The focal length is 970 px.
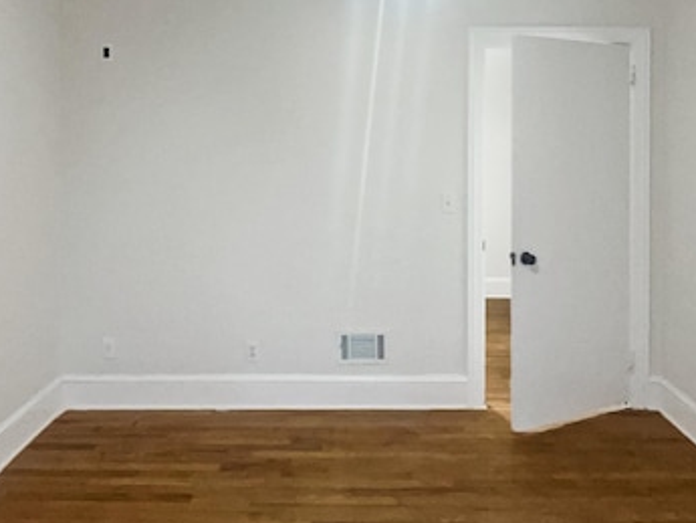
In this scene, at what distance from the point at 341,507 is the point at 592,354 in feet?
6.45

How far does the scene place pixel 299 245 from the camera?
215 inches

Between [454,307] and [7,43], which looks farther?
[454,307]

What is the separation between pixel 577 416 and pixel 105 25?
3337 mm

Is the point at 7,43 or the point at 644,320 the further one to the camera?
the point at 644,320

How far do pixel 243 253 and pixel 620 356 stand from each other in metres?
2.18

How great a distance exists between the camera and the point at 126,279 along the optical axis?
5.45m

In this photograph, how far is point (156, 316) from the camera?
5.46 meters

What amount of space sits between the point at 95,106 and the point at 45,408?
168cm

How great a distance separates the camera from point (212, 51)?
538cm

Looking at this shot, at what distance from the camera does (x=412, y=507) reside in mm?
3936

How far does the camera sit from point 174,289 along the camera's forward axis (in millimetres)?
5455

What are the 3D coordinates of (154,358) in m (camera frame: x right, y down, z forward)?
(-1.10, 0.55, 5.48)

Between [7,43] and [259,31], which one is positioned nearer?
[7,43]

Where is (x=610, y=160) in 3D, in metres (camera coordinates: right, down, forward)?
(1.42, -0.54, 5.30)

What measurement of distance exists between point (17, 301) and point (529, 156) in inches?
106

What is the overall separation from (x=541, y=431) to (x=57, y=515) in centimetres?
249

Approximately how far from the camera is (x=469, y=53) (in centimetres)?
539

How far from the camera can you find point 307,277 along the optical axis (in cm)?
547

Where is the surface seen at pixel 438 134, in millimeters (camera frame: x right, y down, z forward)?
(502, -699, 5421)

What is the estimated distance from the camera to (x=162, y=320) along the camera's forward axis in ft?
17.9
